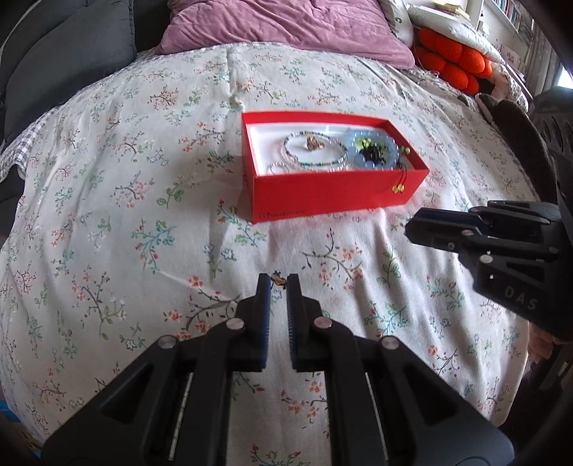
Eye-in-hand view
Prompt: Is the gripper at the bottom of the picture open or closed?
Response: It is slightly open, with a narrow gap between its fingertips.

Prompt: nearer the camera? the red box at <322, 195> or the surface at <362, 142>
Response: the red box at <322, 195>

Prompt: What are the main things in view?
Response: A red box with jewellery, floral bedding, a pink pillow, grippers

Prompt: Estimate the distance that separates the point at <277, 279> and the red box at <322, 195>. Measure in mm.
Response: 77 mm

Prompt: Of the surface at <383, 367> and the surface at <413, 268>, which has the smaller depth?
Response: the surface at <383, 367>

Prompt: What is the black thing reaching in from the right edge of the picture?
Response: It looks like another black gripper or part of a robot arm.

